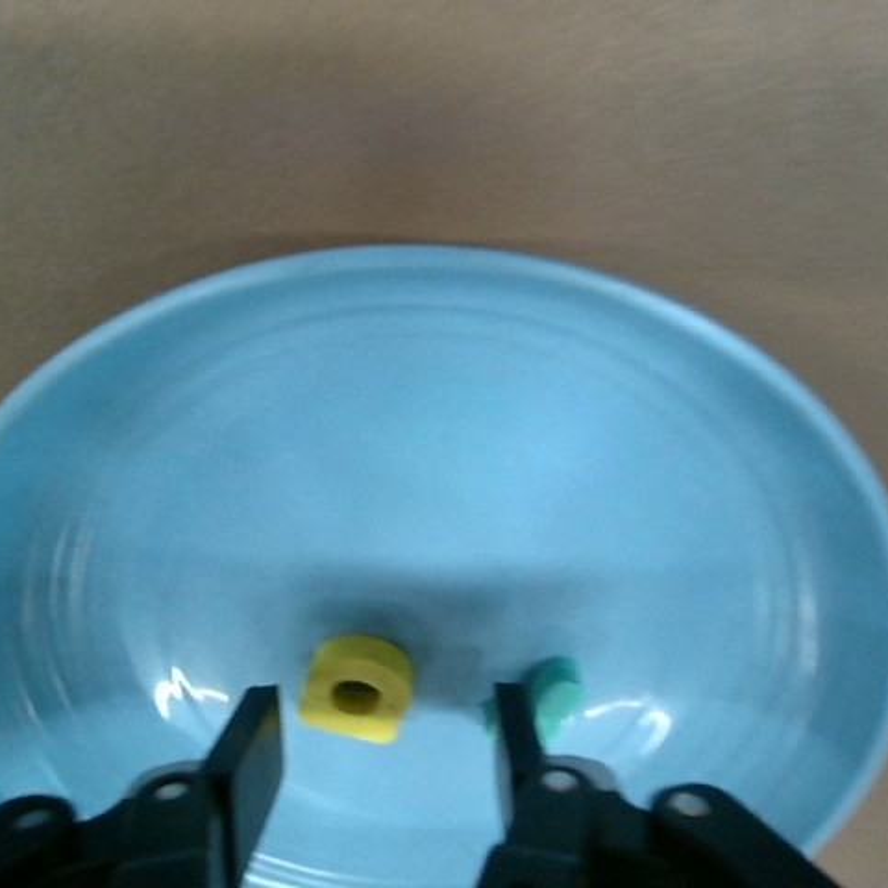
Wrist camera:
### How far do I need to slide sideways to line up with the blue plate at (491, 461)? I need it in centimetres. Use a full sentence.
The left/right displacement of the blue plate relative to the tool tip is 2.2cm right.

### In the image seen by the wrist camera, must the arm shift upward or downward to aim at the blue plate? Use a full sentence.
In the gripper's camera frame, the direction toward the blue plate is up.

